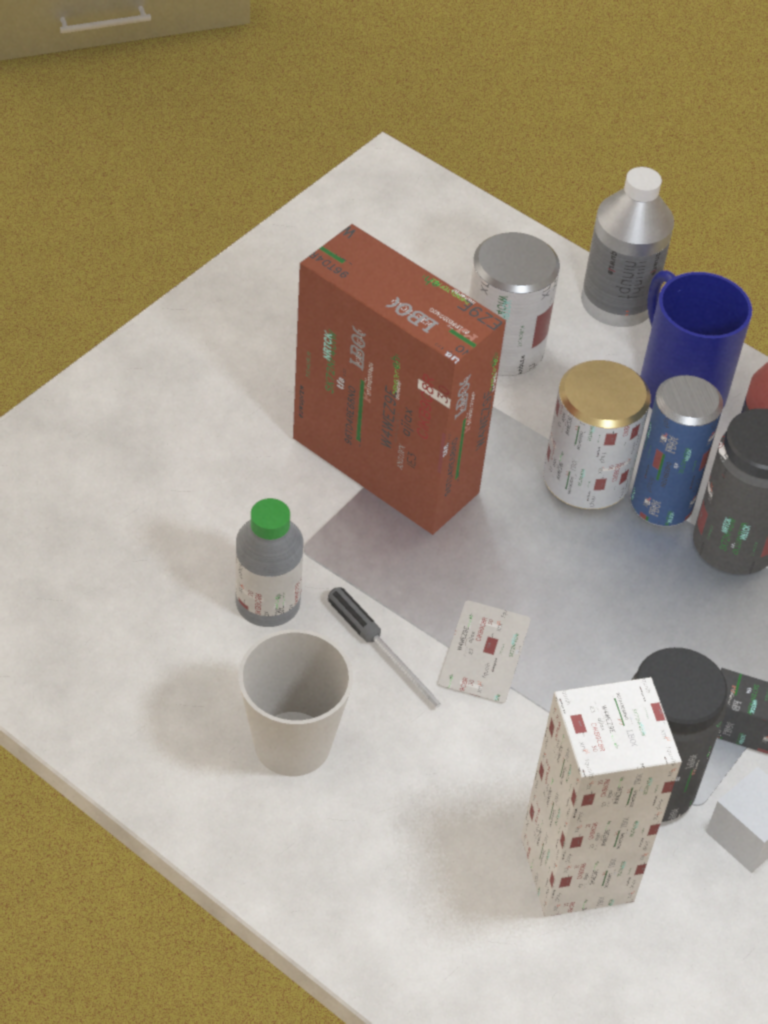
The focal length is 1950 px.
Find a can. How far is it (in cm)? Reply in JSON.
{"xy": [595, 433], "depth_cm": 155.2}
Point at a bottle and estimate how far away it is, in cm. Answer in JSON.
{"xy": [627, 251], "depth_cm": 170.0}
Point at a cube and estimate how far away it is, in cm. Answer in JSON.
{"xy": [743, 820], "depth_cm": 139.9}
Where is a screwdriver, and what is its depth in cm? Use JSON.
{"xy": [371, 633], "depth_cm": 152.0}
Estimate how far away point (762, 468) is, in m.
1.49
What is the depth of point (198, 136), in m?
3.30
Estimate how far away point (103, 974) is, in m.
2.33
